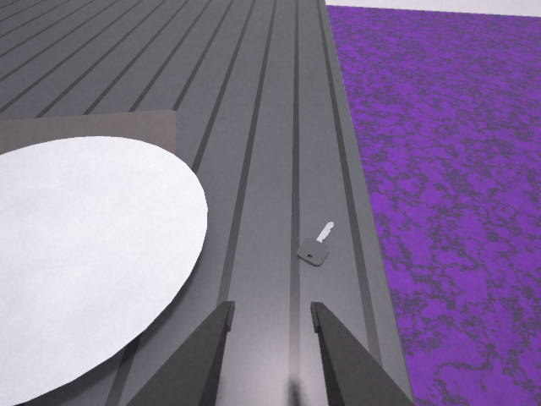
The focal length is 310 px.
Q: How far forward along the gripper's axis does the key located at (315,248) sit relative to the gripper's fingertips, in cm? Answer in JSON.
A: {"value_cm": 10.9}
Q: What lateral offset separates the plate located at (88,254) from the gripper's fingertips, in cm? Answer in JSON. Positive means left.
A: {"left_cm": 14.9}
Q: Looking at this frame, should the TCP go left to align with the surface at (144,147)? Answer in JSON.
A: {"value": true}
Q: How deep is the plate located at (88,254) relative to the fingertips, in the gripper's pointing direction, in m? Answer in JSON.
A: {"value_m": 0.094}
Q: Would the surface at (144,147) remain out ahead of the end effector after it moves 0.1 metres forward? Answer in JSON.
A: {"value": true}
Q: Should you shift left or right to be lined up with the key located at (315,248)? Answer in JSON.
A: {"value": "right"}
